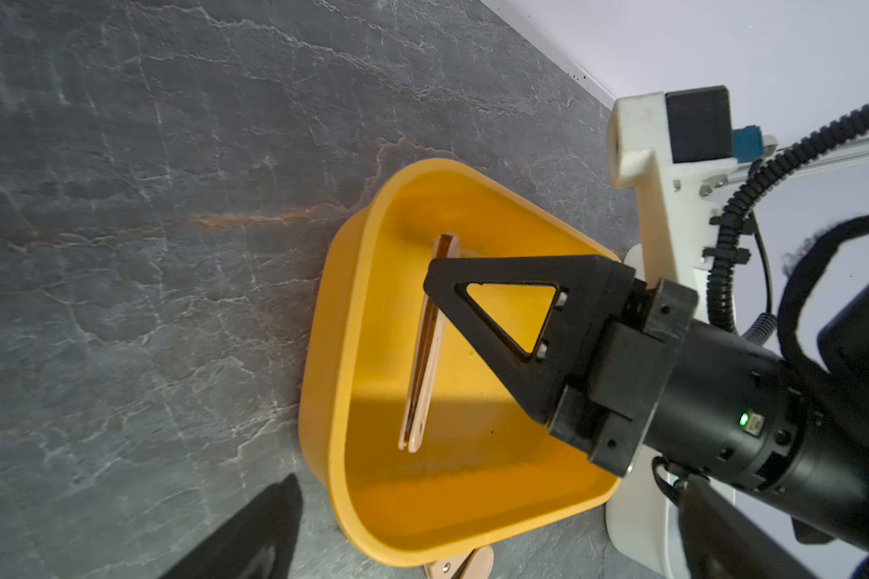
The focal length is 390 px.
Operator: Should you shift left or right to be lined up with the yellow box at <493, 479>?
Robot: right
Operator: how far ahead along the gripper direction is the yellow box at <493, 479>
Robot: 0.110 m
